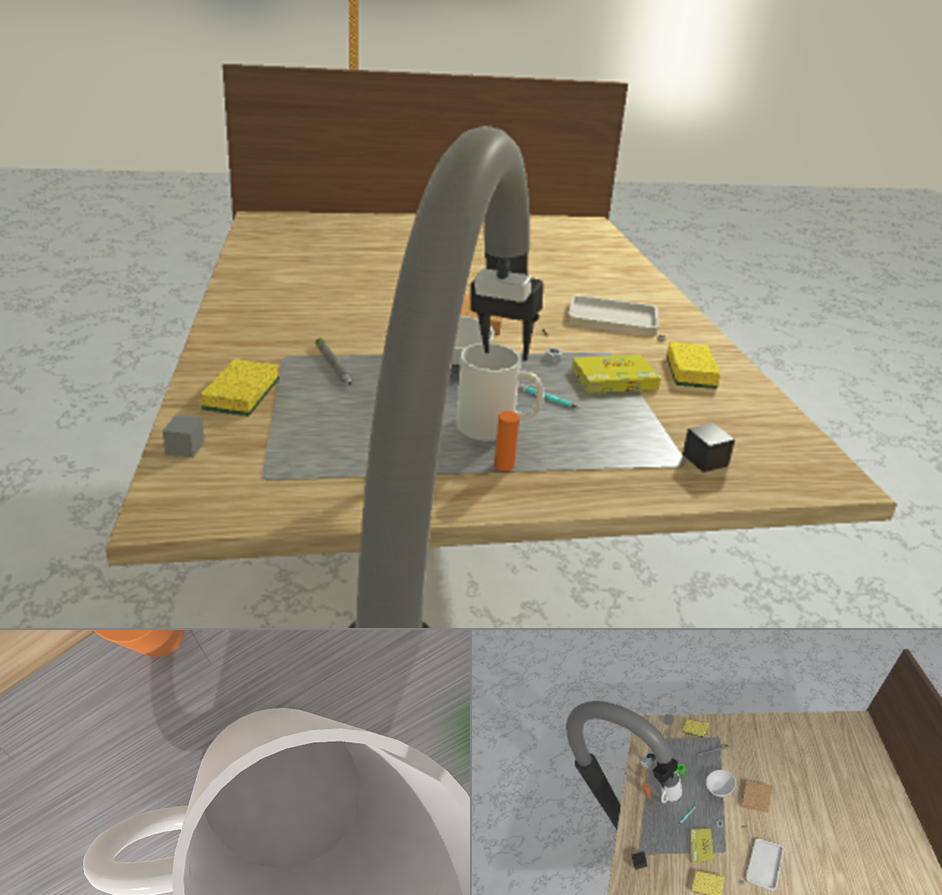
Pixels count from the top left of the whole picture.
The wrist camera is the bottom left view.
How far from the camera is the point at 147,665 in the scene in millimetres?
212

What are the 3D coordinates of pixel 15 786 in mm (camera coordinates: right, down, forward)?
(-108, 12, 220)

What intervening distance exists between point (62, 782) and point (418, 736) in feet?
0.55

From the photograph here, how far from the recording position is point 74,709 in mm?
215

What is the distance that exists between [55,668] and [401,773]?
6.15 inches

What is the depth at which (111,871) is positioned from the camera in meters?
0.14

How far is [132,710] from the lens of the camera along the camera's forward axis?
0.707ft

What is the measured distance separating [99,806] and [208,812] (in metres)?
0.05

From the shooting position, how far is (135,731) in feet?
0.71

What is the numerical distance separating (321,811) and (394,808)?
49 millimetres

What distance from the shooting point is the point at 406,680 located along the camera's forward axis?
0.22 metres

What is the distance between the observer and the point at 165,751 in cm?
21.9

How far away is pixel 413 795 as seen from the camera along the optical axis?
0.15 meters

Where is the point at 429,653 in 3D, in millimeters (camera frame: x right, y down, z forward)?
(86, -49, 215)
